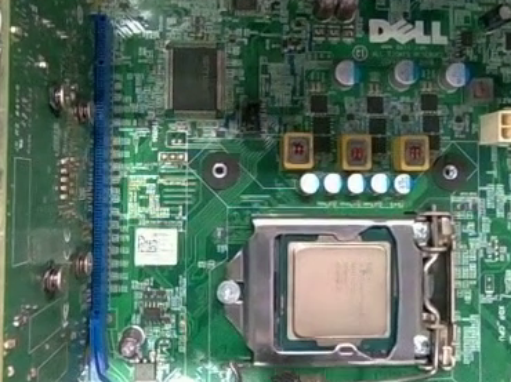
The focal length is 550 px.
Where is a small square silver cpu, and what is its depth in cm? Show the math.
Position in the image: (337, 279)
Edge pixels: (289, 292), (391, 292)
Apparent size = 391 - 289 = 102 px
True size ≈ 3.2 cm
Distance from the camera = focal length · true size / apparent size = 550 · 3.2 / 102 = 17.3 cm
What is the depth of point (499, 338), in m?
0.178
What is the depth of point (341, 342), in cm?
16.9
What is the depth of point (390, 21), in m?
0.181
